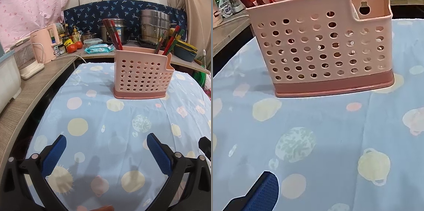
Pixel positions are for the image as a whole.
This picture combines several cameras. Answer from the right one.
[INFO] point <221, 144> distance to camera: 0.314 m.
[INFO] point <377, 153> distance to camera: 0.236 m.
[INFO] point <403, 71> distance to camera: 0.329 m.
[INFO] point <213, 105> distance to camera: 0.393 m.
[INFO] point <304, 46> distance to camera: 0.292 m.
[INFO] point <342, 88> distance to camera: 0.328 m.
